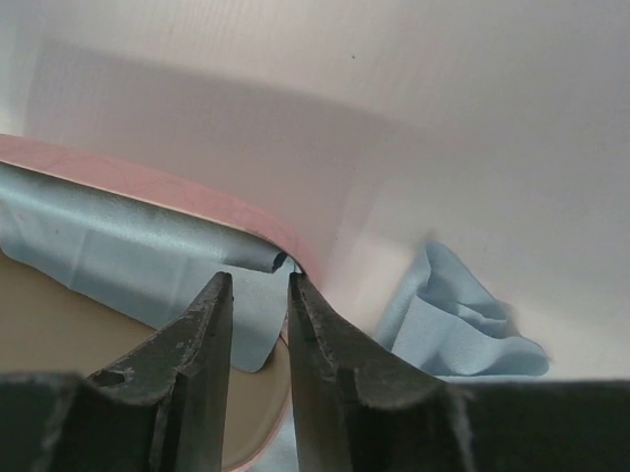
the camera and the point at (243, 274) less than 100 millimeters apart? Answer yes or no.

No.

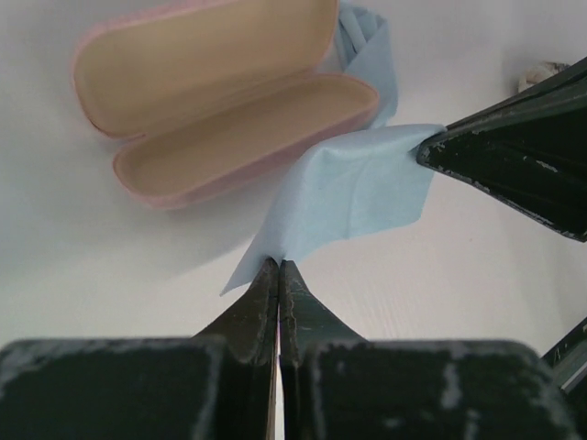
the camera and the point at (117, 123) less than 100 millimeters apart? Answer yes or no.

No.

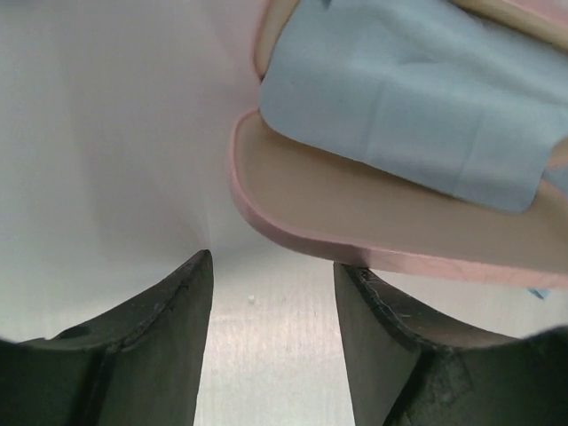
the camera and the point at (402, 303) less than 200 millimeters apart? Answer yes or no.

Yes.

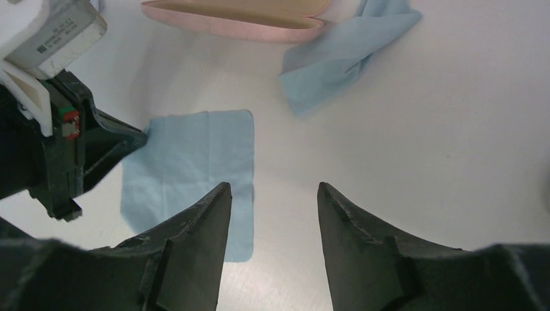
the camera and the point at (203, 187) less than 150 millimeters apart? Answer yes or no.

No.

